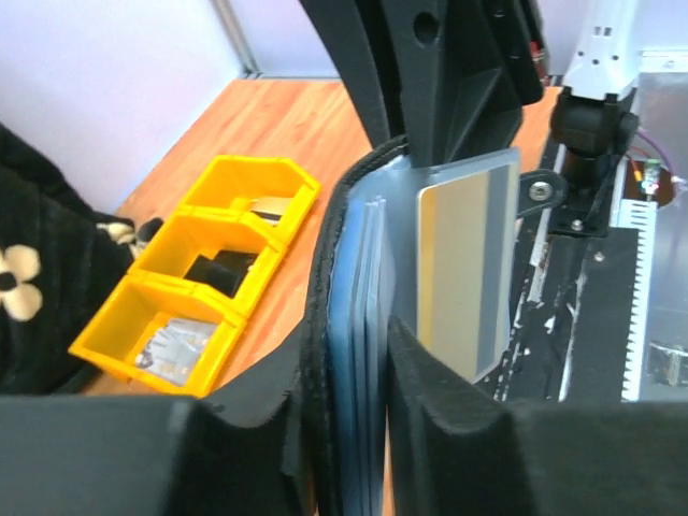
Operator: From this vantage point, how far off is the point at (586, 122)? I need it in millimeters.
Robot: ~505 mm
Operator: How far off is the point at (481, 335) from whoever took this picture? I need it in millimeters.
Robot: ~180 mm
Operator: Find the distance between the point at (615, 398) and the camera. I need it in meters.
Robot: ~0.439 m
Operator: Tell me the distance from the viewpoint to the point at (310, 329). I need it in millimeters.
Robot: ~100 mm
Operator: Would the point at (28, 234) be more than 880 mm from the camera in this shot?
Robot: no
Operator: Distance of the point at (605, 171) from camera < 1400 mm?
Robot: yes
